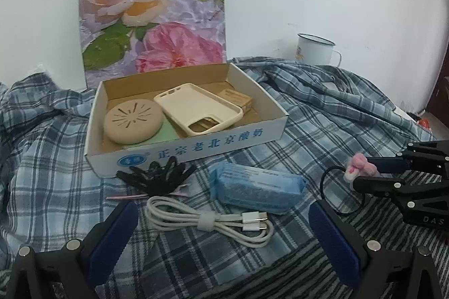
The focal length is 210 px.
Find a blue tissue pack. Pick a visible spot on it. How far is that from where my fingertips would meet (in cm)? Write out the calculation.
Where the fingertips would meet: at (222, 194), depth: about 13.1 cm
Blue tissue pack: at (260, 189), depth: about 16.1 cm
Ahead = object depth - fingertip depth = 16.1 - 13.1 = 3.0 cm
Right of the fingertips: about 3.0 cm
Down from the fingertips: about 0.5 cm
Straight-line distance = sqrt(ahead^2 + right^2 + down^2) = sqrt(3.0^2 + 3.0^2 + 0.5^2) = 4.3 cm
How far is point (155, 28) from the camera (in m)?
0.339
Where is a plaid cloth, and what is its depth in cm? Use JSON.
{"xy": [189, 259], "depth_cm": 14.6}
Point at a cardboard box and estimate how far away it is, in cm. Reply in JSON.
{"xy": [263, 123], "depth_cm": 23.7}
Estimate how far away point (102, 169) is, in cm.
18.8
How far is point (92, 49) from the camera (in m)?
0.309
